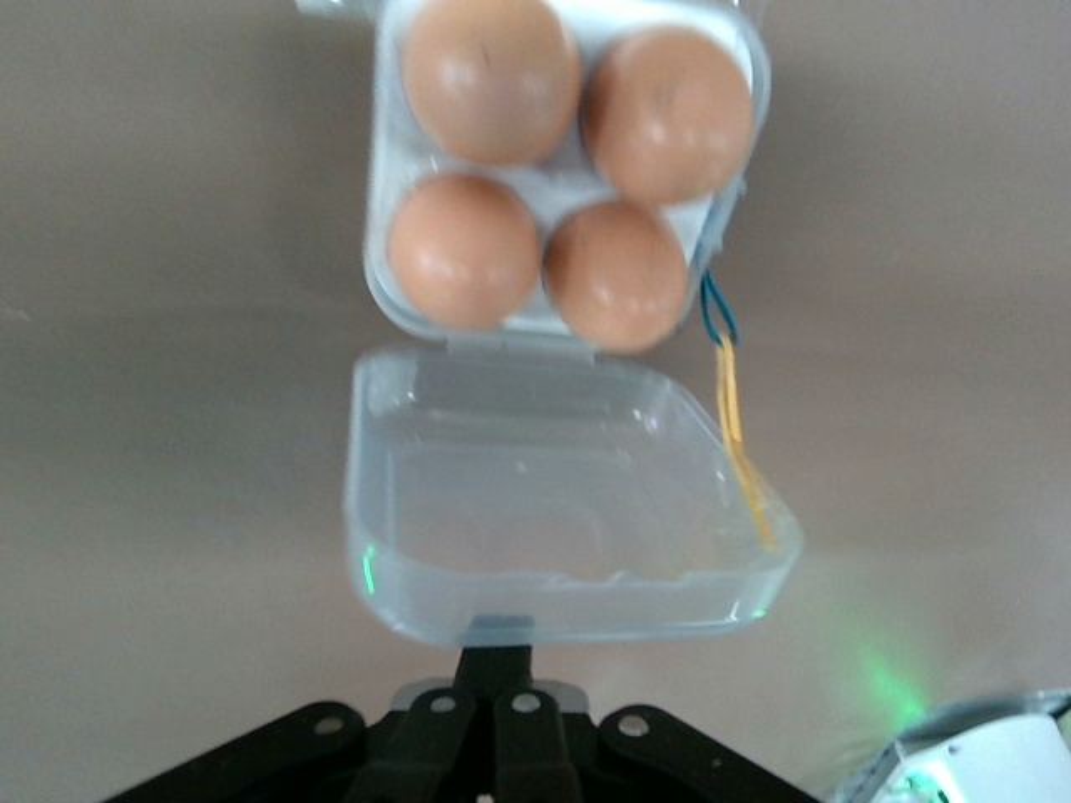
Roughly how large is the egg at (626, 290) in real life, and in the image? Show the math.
Actual size ≈ 4.4 cm
Opposite edges: (579, 212), (657, 341)
Size in the image = √((657 - 579)² + (341 - 212)²) = 151 px
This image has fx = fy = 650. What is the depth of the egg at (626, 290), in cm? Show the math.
Depth = focal length · actual size / size in the image = 650 · 4.4 / 151 = 18.9 cm
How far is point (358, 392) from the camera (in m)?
0.18
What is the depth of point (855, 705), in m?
0.52
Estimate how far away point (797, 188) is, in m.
0.23
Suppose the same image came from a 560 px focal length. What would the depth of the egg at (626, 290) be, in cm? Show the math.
Depth = focal length · actual size / size in the image = 560 · 4.4 / 151 = 16.3 cm
